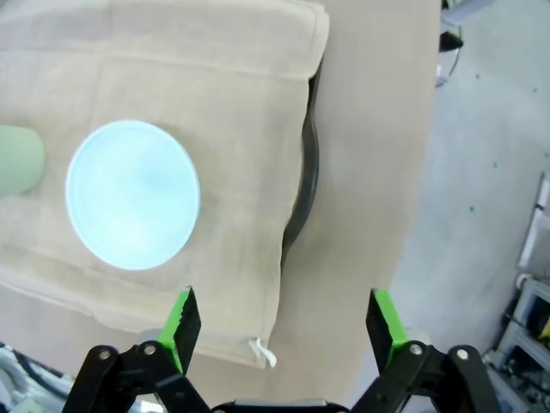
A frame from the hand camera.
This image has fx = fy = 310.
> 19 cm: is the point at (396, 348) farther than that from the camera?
no
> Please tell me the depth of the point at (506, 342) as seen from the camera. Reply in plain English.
The point at (506, 342) has a depth from the camera of 123.9 cm.
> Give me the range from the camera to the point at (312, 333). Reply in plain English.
The z-distance from the camera to the point at (312, 333) is 30.5 cm.
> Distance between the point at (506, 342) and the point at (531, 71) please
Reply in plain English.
As the crow flies, the point at (506, 342) to the point at (531, 71) is 141.1 cm.
